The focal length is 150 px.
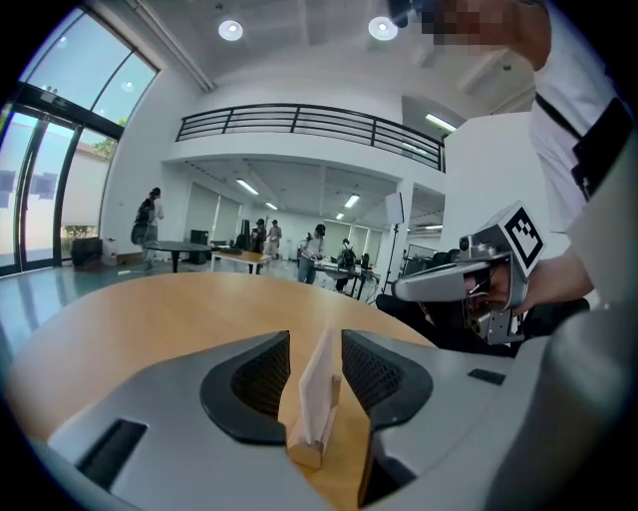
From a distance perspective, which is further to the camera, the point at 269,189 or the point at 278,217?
the point at 278,217

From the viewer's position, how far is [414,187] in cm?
222.9

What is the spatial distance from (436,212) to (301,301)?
15.011ft

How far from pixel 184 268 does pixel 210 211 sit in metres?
2.459

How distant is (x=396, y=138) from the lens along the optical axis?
2.109m

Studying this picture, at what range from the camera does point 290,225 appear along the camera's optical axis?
5.359 metres

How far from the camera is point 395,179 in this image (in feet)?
7.063

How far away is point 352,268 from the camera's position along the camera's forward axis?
103.05 inches

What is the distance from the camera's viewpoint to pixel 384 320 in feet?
1.504

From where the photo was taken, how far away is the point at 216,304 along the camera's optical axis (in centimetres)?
37.2

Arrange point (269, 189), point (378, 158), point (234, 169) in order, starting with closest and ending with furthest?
point (378, 158) → point (234, 169) → point (269, 189)

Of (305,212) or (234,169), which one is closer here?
(234,169)

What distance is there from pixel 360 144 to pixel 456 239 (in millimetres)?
2117

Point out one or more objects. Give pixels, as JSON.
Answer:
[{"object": "card", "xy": [321, 378]}, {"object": "small wooden holder", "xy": [306, 452]}]

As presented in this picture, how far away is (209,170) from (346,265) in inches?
171.52

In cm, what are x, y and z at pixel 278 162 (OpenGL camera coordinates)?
(-77.1, 205.9, -272.7)

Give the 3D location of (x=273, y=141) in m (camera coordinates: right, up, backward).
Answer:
(-0.697, 1.988, -2.043)

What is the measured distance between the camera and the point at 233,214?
5.526 m
